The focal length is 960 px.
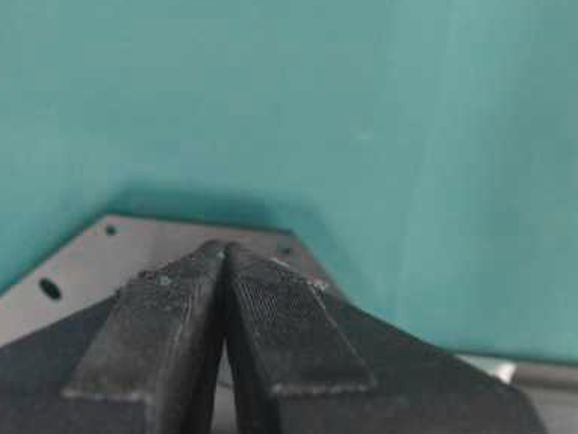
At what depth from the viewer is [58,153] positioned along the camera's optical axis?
434mm

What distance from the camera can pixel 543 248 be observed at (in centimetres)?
46.5

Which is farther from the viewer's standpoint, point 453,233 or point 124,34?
point 453,233

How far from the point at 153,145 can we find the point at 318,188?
79 mm

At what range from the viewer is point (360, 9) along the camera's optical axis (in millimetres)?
428

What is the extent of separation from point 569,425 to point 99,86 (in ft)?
0.933

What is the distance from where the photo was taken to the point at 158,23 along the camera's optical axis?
42.2cm

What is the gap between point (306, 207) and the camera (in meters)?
0.450

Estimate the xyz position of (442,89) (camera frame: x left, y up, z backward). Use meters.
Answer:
(-0.069, 0.057, -0.441)

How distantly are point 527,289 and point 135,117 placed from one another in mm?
203

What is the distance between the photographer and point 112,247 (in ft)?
1.412

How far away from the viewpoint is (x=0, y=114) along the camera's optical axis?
16.81 inches

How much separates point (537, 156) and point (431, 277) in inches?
2.91

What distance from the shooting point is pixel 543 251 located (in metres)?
0.466

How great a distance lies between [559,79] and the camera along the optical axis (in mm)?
444

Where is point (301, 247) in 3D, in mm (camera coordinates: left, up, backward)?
(-6, -14, -440)

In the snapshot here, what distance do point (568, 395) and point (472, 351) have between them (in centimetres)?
5.2

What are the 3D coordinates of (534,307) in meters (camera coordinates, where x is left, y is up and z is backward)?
(-0.118, -0.044, -0.473)

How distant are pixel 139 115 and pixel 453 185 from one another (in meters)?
0.148
